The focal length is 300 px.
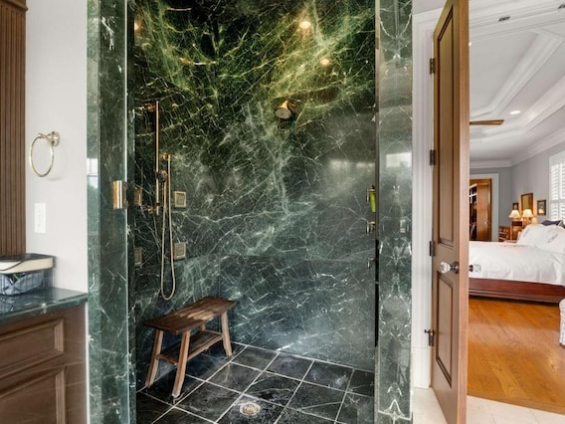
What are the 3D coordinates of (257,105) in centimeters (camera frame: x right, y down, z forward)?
(-23, -97, 268)

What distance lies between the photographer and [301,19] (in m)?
2.52

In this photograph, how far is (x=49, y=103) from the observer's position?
129 cm

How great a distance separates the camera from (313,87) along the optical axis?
8.20 ft

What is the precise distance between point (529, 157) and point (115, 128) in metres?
8.73

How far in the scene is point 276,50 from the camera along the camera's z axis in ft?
8.57

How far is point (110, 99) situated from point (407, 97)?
1226 millimetres

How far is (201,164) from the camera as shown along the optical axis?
8.64ft

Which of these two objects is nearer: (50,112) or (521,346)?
(50,112)

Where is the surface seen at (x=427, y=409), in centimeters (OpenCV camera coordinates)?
(89, 122, 187)

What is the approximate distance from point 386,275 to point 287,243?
136 centimetres

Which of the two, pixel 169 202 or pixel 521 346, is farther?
pixel 521 346

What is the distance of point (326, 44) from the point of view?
8.04 feet

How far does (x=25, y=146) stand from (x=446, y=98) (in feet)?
7.37

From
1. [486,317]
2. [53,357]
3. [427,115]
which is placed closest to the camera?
[53,357]

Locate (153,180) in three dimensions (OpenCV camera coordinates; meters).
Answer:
(-0.95, -0.23, 2.16)

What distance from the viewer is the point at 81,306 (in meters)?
1.19

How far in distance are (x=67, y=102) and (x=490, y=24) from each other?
2524mm

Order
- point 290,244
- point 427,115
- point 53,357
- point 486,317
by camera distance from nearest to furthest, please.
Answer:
1. point 53,357
2. point 427,115
3. point 290,244
4. point 486,317

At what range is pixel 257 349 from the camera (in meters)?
2.64

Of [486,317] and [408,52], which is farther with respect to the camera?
[486,317]

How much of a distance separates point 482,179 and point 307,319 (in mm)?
8474

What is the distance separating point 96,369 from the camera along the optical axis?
3.88 ft
